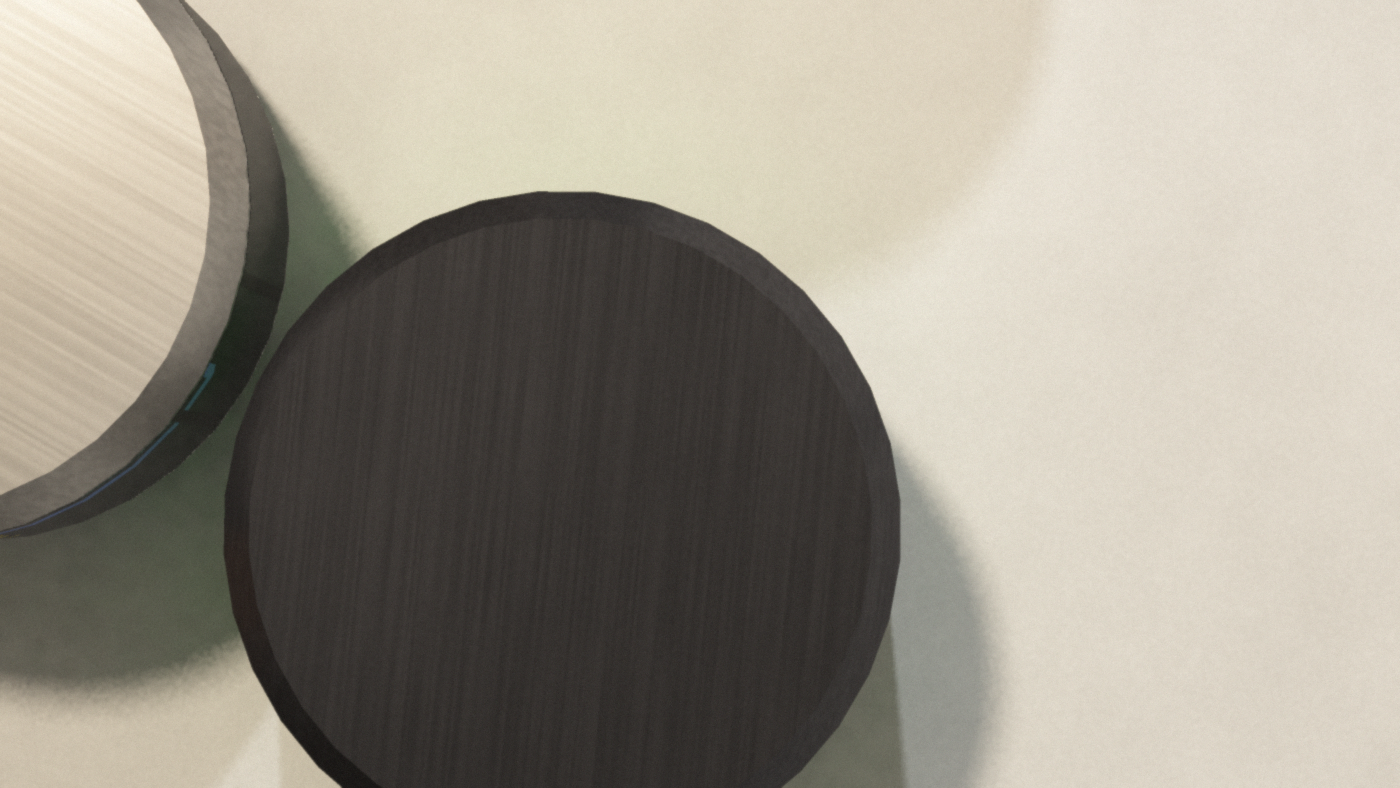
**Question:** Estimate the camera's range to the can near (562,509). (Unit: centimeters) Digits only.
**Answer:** 26.2

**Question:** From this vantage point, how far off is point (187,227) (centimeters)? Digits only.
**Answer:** 26.3

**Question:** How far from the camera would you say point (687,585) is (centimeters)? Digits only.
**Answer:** 26.2

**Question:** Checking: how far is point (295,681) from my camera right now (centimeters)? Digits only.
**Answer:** 26.1

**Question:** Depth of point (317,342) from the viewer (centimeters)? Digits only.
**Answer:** 26.3

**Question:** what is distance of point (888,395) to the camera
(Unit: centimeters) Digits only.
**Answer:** 29.8

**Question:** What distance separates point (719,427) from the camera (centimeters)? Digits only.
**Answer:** 26.2

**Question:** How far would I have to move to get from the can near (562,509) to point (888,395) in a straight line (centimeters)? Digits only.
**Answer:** 5.8

